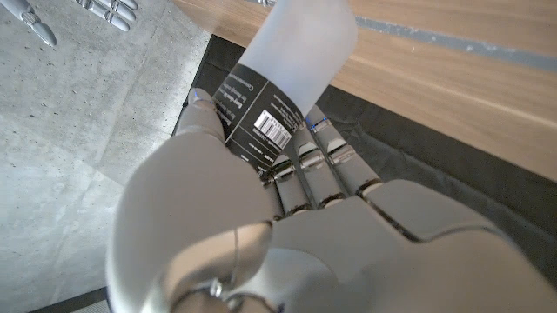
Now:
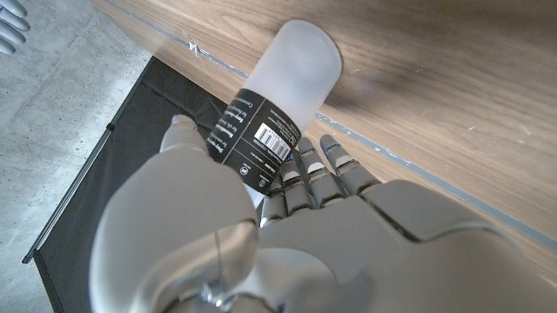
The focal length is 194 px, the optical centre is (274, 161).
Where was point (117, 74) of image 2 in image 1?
[186, 57]
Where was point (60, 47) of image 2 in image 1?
[146, 39]
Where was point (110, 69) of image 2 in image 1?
[180, 53]
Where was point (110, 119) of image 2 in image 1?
[184, 99]
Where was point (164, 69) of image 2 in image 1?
[223, 44]
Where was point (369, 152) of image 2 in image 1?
[457, 58]
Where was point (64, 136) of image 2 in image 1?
[155, 115]
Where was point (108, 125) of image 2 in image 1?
[183, 104]
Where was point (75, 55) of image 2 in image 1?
[156, 44]
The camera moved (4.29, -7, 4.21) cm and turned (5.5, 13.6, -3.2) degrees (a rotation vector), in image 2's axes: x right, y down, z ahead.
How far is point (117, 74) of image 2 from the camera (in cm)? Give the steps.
Same point in image 1: (186, 57)
Lens distortion: small, but non-square pixels can throw off triangulation
Depth by eye: about 82.4 cm
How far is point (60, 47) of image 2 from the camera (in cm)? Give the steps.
Same point in image 1: (146, 39)
Lens distortion: small, but non-square pixels can throw off triangulation
Depth by eye: about 66.3 cm
